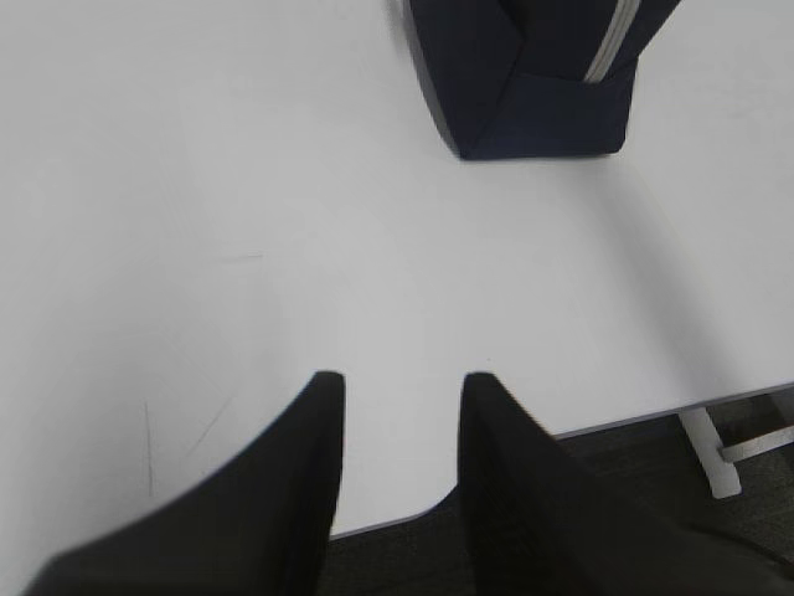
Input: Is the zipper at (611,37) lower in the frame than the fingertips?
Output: No.
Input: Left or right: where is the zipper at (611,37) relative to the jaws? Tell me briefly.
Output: The lateral correction needed for the zipper at (611,37) is to the right.
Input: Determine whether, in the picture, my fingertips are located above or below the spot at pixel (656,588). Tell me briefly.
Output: In the picture, the fingertips are above the spot at pixel (656,588).
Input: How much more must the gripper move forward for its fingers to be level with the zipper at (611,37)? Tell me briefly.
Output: Along the tool axis, the zipper at (611,37) sits beyond the tool tip by 31.0 cm.
